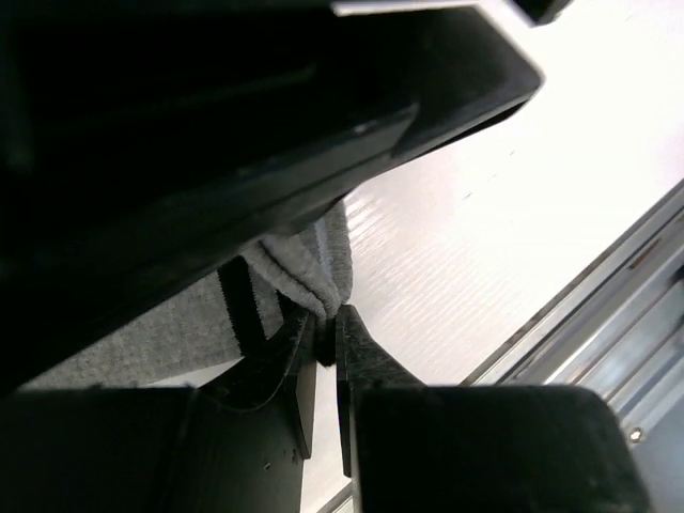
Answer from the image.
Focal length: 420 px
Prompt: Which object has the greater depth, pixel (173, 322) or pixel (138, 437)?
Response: Pixel (173, 322).

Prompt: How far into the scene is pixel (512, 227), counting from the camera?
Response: About 19.7 centimetres.

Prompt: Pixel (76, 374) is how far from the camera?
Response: About 14.0 centimetres.

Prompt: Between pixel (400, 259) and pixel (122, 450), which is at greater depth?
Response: Pixel (400, 259).

